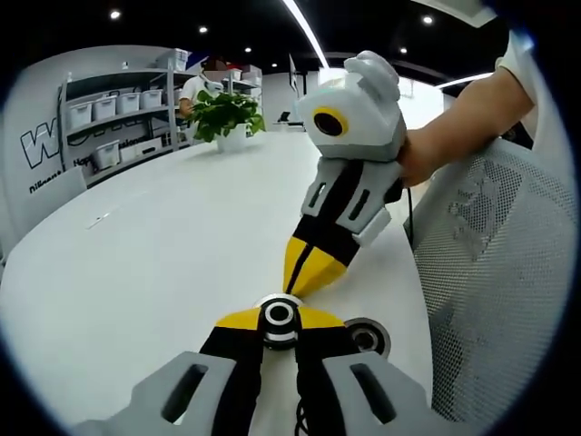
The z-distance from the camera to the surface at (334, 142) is 14.1 cm.
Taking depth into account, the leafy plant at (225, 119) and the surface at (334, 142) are 72.7 cm apart.
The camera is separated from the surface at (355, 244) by 13.4 cm.
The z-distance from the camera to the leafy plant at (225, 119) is 69.3 cm.
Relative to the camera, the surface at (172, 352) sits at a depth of 10.2 cm.
